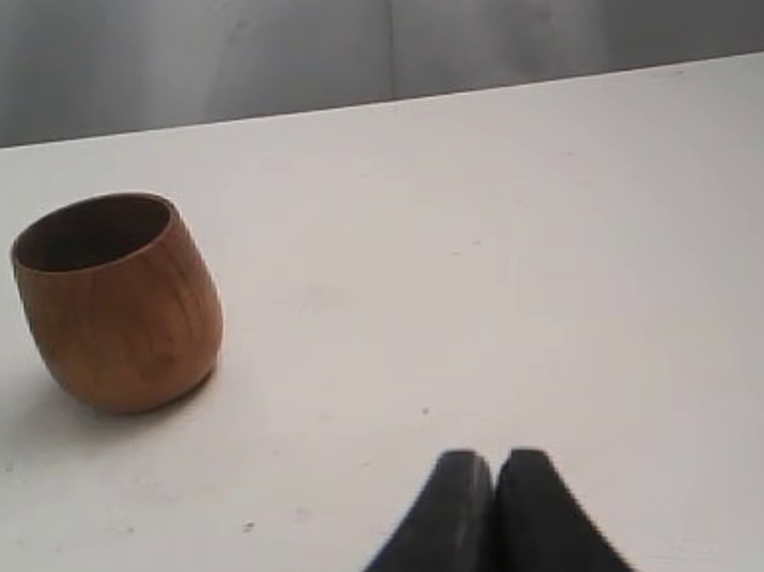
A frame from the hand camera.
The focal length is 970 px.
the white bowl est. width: not visible
the wooden cup distance from lens: 389 mm
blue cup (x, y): blue cup not visible
